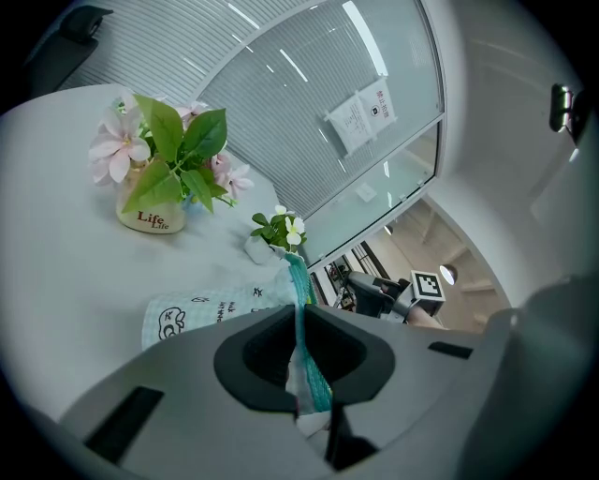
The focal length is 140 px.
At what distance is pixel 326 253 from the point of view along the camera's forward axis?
84.01 inches

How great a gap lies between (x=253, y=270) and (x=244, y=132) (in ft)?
2.256

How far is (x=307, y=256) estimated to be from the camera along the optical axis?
7.603 feet

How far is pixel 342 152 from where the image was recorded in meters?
0.852

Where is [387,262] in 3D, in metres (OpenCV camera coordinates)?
(2.945, 0.818, 4.253)

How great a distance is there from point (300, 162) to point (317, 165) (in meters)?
0.125

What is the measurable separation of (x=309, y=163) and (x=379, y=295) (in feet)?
2.817

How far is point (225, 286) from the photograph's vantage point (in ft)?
0.753

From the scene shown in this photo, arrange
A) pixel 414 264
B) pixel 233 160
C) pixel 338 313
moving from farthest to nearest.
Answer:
1. pixel 414 264
2. pixel 233 160
3. pixel 338 313

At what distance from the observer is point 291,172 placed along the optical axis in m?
0.862

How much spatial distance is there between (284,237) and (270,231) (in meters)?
0.034

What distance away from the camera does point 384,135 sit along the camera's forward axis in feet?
2.643

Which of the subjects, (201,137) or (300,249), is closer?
(201,137)

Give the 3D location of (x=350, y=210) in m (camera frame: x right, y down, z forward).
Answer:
(0.772, -0.409, 2.030)

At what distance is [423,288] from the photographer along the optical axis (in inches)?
7.82

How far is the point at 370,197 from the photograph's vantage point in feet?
6.196

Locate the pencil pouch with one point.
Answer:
[201, 310]

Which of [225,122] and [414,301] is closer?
[225,122]
